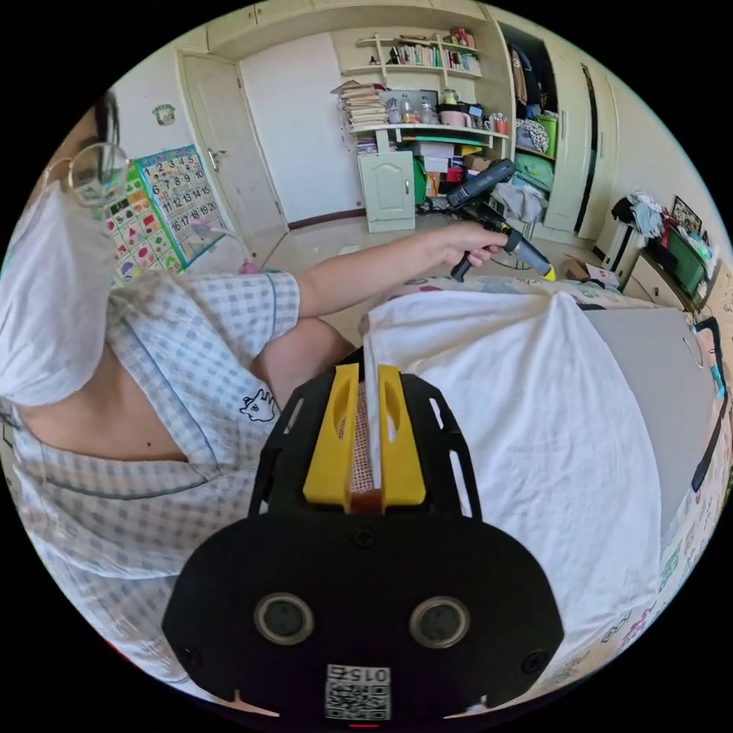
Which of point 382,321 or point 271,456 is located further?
point 382,321

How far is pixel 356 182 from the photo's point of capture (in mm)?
1965

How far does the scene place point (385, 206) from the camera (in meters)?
1.72

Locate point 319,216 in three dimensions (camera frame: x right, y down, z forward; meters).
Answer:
(-0.615, -2.004, 2.350)

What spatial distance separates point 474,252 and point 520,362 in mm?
184

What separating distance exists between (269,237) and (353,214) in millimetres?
1115

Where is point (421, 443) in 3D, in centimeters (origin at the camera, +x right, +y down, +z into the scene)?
(2.0, 2.7, 7.4)

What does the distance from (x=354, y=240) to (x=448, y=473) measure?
226.1 centimetres

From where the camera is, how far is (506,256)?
1439 mm

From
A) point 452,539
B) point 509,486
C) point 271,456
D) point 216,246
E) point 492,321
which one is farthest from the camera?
point 216,246

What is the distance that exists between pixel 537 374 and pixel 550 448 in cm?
10.7

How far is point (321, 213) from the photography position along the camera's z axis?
231.6 centimetres

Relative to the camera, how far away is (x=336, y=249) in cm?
184.7

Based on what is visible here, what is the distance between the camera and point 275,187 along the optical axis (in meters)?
1.94

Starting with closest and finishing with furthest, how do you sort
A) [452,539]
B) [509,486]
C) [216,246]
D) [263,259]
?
[452,539], [509,486], [216,246], [263,259]

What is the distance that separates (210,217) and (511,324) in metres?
1.94

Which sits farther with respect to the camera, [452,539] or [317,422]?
[317,422]

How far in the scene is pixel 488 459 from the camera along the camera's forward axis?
0.639 feet

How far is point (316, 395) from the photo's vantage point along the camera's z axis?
3.73 inches

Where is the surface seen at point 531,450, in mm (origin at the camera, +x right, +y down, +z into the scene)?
(189, 91, 194)

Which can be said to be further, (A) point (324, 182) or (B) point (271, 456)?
(A) point (324, 182)

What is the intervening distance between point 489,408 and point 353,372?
20.1cm

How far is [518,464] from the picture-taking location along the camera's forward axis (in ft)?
0.62
